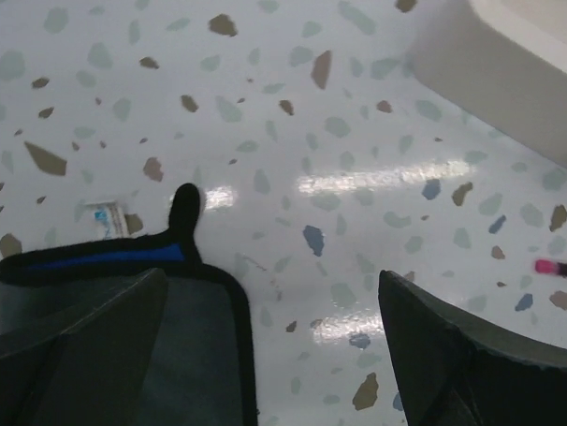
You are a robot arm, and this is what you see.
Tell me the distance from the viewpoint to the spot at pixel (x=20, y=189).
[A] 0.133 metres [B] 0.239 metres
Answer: B
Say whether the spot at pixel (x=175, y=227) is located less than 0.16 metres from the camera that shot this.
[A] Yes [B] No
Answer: B
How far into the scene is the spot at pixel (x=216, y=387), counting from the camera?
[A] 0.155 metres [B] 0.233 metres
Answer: B
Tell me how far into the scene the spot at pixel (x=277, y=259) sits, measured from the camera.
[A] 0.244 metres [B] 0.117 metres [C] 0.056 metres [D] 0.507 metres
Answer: A
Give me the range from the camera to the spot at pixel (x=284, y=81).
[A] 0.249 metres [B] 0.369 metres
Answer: A
